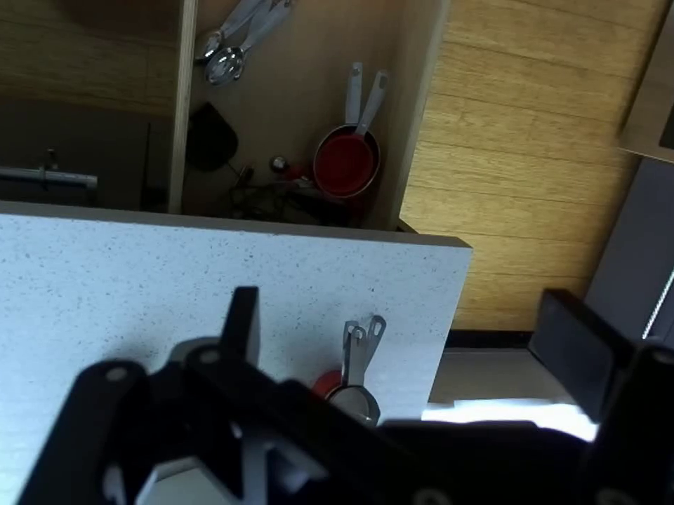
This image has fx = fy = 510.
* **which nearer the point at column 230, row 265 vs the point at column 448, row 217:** The point at column 230, row 265
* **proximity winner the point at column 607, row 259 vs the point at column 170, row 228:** The point at column 170, row 228
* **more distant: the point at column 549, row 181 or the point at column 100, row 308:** The point at column 549, row 181
